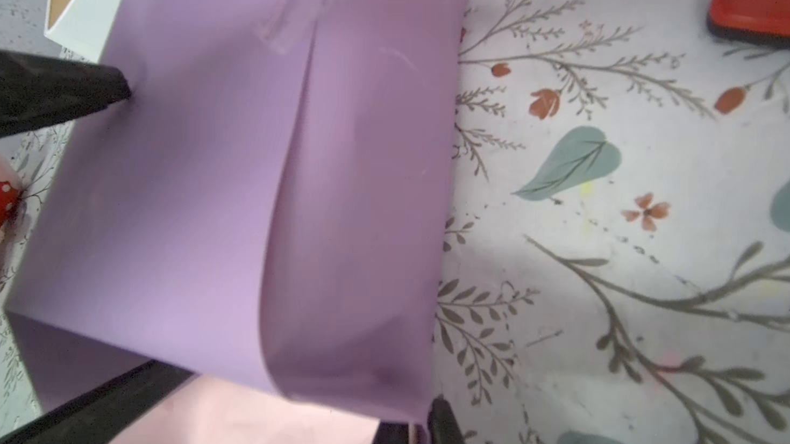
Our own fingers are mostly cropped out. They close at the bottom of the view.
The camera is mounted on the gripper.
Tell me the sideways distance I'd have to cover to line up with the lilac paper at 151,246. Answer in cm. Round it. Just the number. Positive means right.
-6
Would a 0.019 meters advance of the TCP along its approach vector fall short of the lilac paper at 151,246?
Nope.
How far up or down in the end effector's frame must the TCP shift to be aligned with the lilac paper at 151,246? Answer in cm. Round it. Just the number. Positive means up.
5
